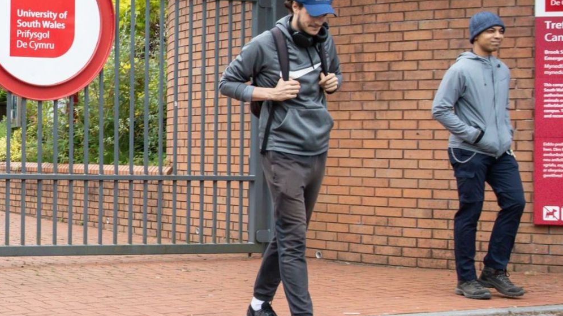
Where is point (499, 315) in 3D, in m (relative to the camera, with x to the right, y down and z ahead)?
(1.31, 0.95, 6.17)

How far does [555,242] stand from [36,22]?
434 cm

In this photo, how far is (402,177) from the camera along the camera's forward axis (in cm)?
817

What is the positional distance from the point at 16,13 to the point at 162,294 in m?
2.55

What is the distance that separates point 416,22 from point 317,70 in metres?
2.93

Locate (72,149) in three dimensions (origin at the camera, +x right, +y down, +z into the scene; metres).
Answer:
(-1.66, -0.07, 7.89)

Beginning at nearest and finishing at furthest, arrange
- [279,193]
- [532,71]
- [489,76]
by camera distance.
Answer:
[279,193], [489,76], [532,71]

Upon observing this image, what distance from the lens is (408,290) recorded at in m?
6.99

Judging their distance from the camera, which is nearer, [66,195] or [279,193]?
[279,193]

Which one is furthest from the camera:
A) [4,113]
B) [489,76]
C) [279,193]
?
[4,113]

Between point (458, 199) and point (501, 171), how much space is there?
0.82 meters

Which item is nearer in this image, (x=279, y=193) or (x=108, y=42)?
(x=279, y=193)

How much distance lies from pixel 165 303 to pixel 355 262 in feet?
7.96

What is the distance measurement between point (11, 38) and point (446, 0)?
11.2ft

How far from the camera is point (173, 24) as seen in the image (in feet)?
29.0

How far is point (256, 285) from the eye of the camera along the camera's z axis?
5567mm

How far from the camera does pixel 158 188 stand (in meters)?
8.36

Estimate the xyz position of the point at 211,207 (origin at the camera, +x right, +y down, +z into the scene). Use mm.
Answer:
(-635, 450, 9100)

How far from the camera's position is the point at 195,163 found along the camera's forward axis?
9086 millimetres

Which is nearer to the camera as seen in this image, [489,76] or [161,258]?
[489,76]

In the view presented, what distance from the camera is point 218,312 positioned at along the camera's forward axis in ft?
20.0

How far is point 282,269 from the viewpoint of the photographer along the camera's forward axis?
5.21 meters

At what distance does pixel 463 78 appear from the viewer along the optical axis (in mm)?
6558
